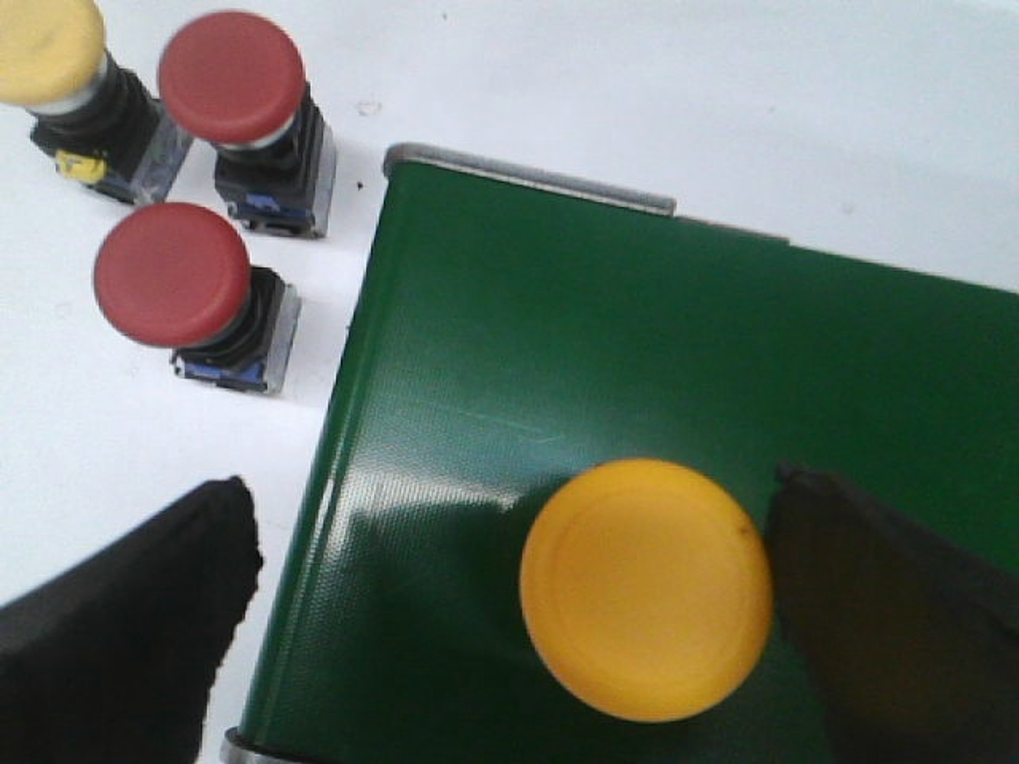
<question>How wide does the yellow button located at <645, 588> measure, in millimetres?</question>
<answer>38 mm</answer>
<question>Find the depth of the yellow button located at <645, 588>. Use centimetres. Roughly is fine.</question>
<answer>12 cm</answer>
